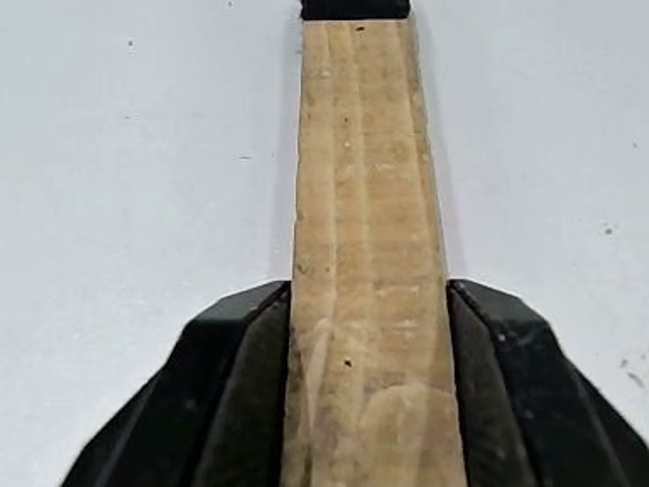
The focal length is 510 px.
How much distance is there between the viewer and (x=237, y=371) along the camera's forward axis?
6.8 cm

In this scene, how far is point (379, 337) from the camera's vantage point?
87mm

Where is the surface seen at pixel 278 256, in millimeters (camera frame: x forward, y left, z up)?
(118, 10, -3)

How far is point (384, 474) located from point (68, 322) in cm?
7.5

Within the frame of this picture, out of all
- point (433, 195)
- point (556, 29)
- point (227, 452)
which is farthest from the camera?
point (556, 29)

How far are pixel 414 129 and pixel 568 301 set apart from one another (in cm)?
5.0

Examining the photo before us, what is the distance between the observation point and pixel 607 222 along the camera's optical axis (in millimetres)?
111

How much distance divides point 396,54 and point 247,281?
0.064m

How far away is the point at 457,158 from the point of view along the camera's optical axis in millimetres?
126

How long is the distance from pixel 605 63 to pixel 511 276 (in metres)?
0.072

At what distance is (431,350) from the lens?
0.085 m

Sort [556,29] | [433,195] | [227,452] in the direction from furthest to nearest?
[556,29]
[433,195]
[227,452]

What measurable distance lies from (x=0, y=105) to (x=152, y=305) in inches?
2.95

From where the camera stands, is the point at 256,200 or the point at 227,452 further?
the point at 256,200

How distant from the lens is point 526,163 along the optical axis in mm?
122

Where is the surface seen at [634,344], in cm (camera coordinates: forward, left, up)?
(9.6, -6.3, -2.0)

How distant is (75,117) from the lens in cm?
14.2

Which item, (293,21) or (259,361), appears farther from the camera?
(293,21)

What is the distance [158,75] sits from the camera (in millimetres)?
147

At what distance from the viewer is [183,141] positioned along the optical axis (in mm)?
136

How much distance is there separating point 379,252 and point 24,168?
92mm

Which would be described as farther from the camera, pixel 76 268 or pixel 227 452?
pixel 76 268

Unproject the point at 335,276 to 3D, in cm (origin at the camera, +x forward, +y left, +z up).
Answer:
(9.7, -0.2, -0.6)
